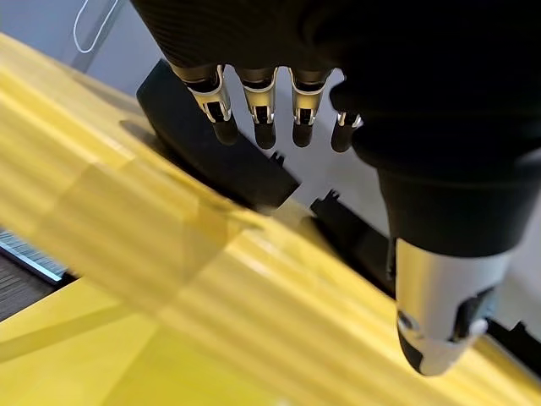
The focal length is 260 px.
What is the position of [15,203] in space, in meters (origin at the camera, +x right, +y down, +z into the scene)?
(-0.099, -0.005, 0.099)

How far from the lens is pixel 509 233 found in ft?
0.181

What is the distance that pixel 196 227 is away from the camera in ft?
0.336

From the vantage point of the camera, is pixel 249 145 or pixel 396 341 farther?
pixel 249 145

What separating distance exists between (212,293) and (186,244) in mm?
23

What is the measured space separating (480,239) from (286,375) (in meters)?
0.089

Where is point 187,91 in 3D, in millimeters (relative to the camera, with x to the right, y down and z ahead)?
(-65, -91, 190)

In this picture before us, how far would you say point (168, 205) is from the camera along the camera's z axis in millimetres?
101

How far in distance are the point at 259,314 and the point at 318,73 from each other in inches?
4.69

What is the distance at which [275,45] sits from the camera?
6.9 cm

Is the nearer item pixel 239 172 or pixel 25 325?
pixel 239 172

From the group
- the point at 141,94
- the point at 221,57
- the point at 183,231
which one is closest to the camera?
the point at 221,57

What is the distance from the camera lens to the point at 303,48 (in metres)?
0.066

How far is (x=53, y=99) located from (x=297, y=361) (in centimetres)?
15.5

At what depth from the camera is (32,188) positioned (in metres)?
0.099

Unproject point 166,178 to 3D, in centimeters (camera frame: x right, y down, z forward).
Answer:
(-4.6, -1.6, 10.8)

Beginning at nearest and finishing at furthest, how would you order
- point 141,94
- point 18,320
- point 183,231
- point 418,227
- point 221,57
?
point 418,227 < point 221,57 < point 183,231 < point 141,94 < point 18,320

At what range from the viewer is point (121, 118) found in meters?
0.197

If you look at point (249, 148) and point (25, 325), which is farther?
point (25, 325)

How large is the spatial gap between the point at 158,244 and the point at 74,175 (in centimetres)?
4.0

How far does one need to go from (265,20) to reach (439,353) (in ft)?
0.334

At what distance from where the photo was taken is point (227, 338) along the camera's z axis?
10.6cm

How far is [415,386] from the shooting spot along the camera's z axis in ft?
0.367
